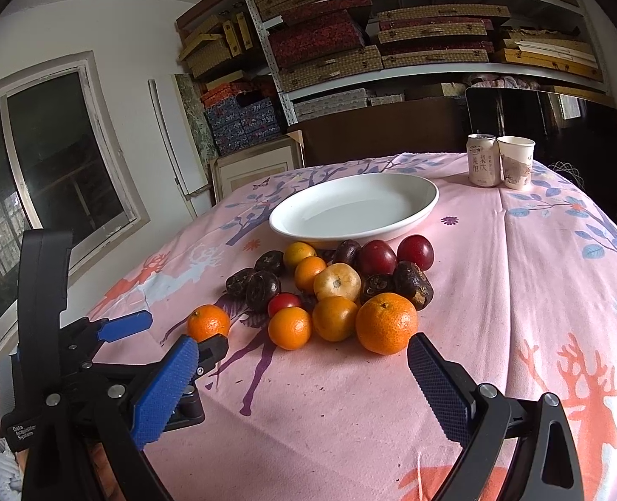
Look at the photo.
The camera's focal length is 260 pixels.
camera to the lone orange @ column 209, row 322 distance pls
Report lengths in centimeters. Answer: Estimated at 22.5 cm.
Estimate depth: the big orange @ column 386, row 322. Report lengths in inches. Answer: Around 6.5 in.
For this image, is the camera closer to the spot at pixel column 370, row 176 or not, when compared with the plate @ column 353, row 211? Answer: No.
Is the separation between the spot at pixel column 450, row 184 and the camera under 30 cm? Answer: No.
